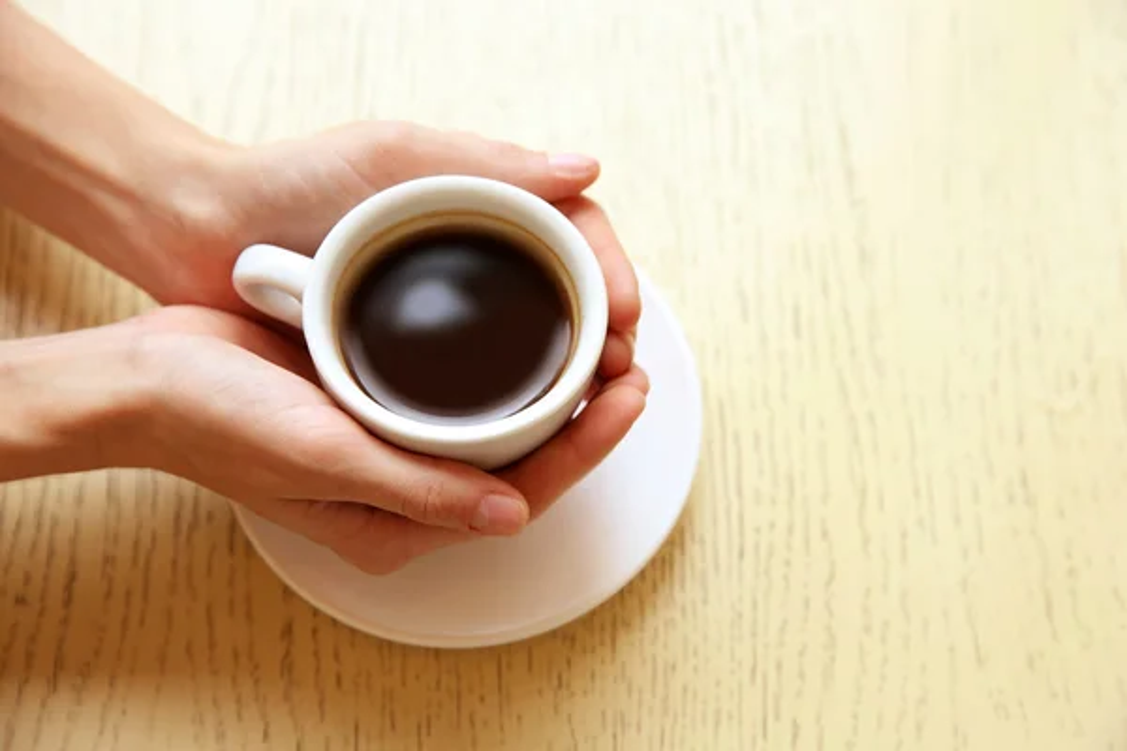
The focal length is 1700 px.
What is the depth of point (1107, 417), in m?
0.559
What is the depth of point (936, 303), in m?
0.572
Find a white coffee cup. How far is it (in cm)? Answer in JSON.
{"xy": [361, 235], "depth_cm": 49.4}
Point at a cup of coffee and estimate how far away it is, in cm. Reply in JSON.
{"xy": [444, 314], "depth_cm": 52.2}
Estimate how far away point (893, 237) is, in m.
0.582
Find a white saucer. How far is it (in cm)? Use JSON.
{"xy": [536, 554], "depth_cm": 52.9}
